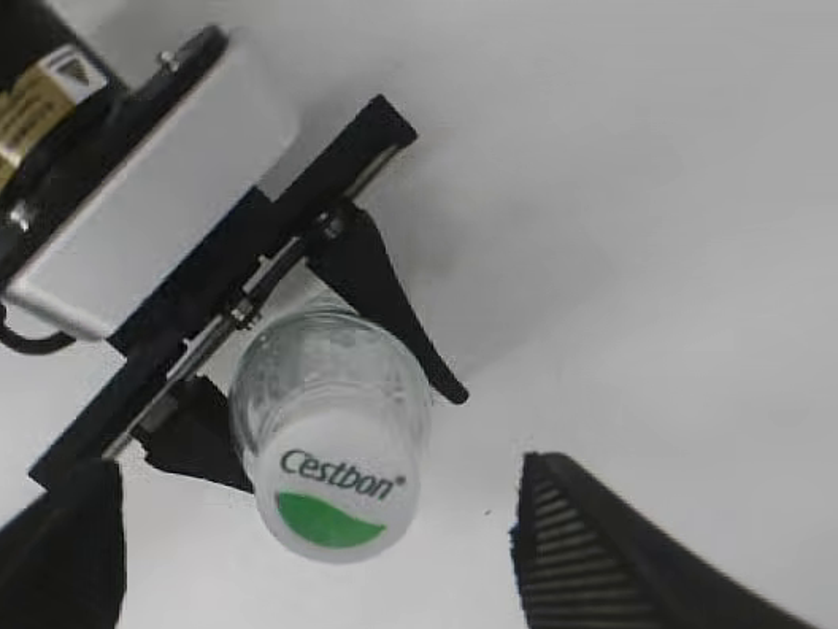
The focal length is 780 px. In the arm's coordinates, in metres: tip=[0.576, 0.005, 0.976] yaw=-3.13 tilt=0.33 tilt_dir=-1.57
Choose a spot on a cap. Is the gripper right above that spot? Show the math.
Cap: pixel (342, 493)
Going straight down, the gripper lands at: (323, 478)
Error right in the image ≈ 0.004 m
Error up in the image ≈ -0.003 m
Image right, in the arm's axes = (cos(yaw), sin(yaw)) = (cos(-3.13), sin(-3.13)) = (-1.000, -0.012)
Image up, in the arm's axes = (-sin(yaw), cos(yaw)) = (0.012, -1.000)
Move = error right × image right + error up × image up = 0.004 × (-1.000, -0.012) + (-0.003) × (0.012, -1.000) = (-0.004, 0.003) m
Goal = tip + move = (0.576, 0.005) + (-0.004, 0.003) = (0.572, 0.008) m
Distance to move = √((-0.004)² + 0.003²) = 0.005 m
Lined up (within 0.02 m)? 0.005 < 0.02, so yes
